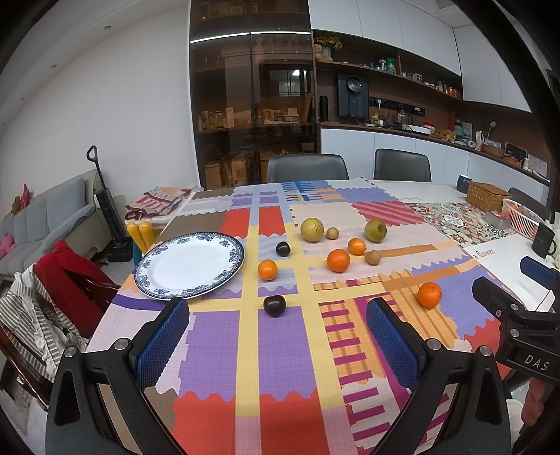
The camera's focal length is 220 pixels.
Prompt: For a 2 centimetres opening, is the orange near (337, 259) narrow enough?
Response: no

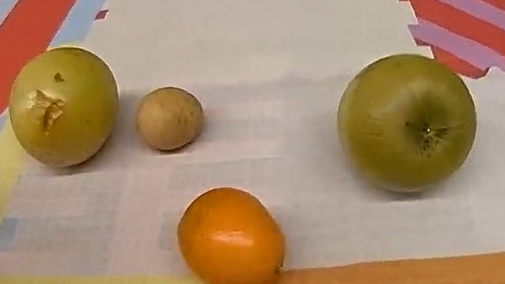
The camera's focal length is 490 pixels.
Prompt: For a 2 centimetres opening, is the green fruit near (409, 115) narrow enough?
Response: no

